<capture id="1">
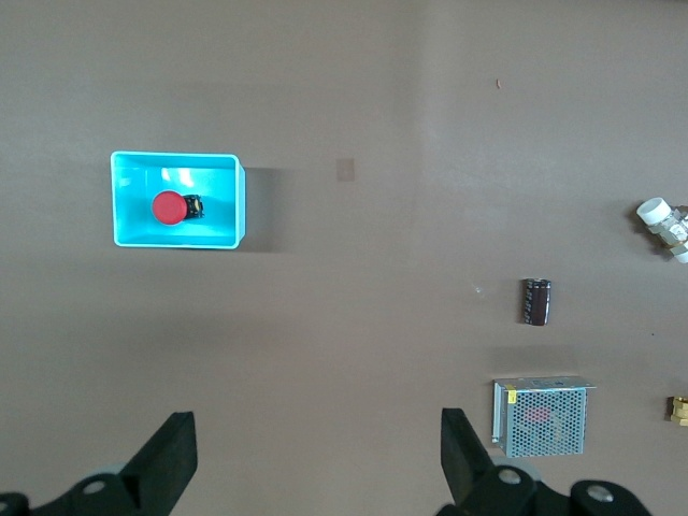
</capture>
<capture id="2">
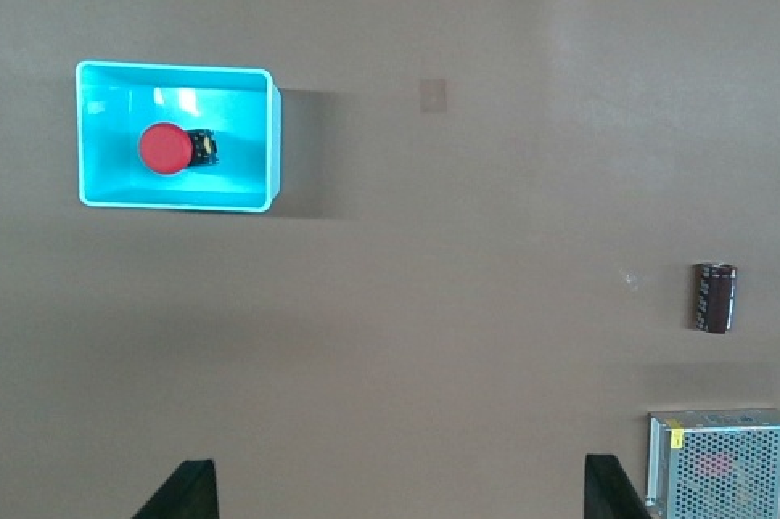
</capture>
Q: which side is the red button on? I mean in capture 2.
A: Left
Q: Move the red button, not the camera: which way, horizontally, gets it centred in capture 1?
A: Right
